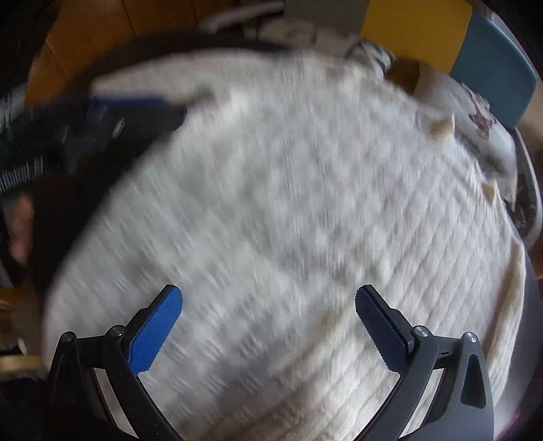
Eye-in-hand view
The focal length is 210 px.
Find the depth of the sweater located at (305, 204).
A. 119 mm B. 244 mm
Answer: A
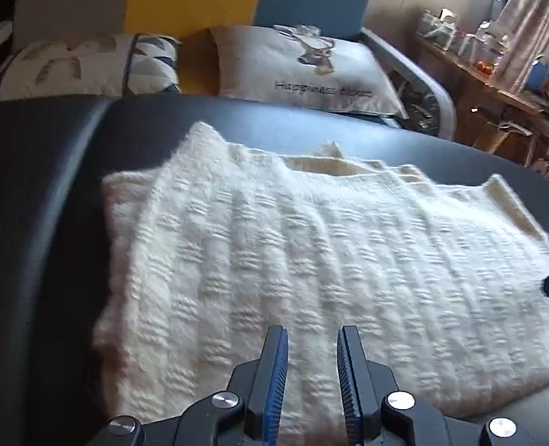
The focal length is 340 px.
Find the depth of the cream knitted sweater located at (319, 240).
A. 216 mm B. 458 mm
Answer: A
